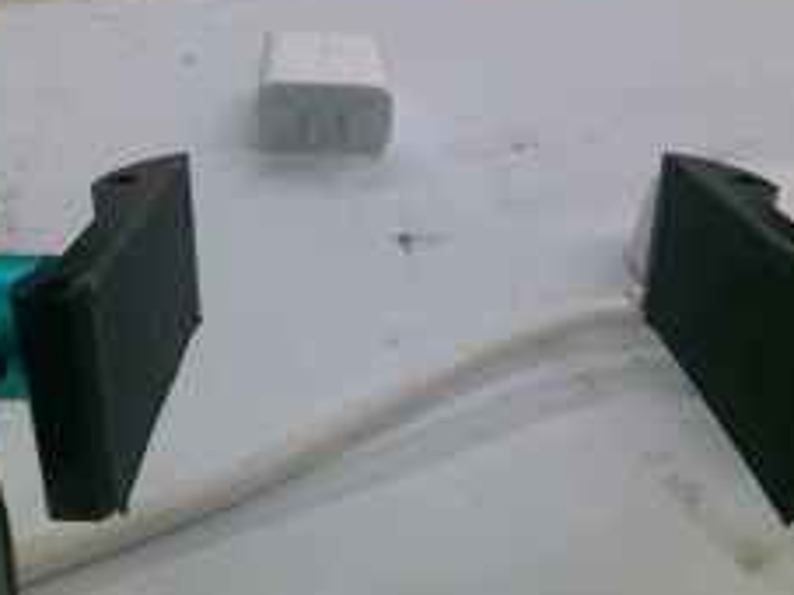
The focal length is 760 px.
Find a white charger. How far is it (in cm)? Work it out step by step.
Position in the image: (323, 82)
Endpoints: (260, 92), (390, 92)
Span in the image = 390 - 260 = 130 px
Actual span ≈ 4.4 cm
Distance = focal length · actual span / span in the image = 760 · 4.4 / 130 = 25.7 cm
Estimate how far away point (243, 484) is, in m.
0.157
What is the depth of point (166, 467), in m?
0.161
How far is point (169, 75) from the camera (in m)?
0.322
